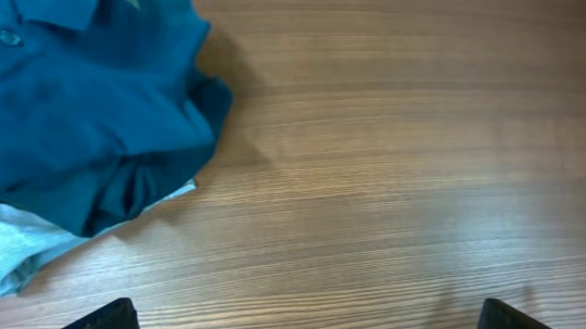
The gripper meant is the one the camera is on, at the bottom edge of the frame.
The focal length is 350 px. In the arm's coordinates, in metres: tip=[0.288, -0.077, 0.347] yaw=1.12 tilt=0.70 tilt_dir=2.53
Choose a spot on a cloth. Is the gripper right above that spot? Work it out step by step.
Cloth: pixel (14, 241)
Where the gripper would land: (269, 282)
Offset right in the picture ≈ -0.267 m
Offset up in the picture ≈ 0.039 m
Picture right, in the arm's axes = (cos(yaw), sin(yaw)) = (cos(1.12), sin(1.12)) = (0.436, 0.900)
Picture up, in the arm's axes = (-sin(yaw), cos(yaw)) = (-0.900, 0.436)
Move = offset right · picture right + offset up · picture up = -0.267 · (0.436, 0.900) + 0.039 · (-0.900, 0.436) = (-0.152, -0.223) m
Goal = tip + move = (0.288, -0.077) + (-0.152, -0.223) = (0.136, -0.300) m
Distance to move = √((-0.152)² + (-0.223)²) = 0.270 m
Lined up (within 0.02 m)? 0.270 ≥ 0.02, so no
